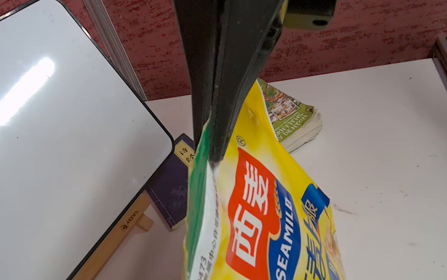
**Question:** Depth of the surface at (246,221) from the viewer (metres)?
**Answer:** 0.147m from the camera.

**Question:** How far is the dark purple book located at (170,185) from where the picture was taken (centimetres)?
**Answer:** Close to 49.5cm.

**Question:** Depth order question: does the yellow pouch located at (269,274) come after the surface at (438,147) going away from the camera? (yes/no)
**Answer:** no

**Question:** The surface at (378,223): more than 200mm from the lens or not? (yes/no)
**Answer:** yes

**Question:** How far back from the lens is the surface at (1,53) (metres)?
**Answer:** 0.359m, roughly.

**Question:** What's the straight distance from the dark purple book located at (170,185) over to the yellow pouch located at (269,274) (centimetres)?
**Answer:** roughly 36.9cm

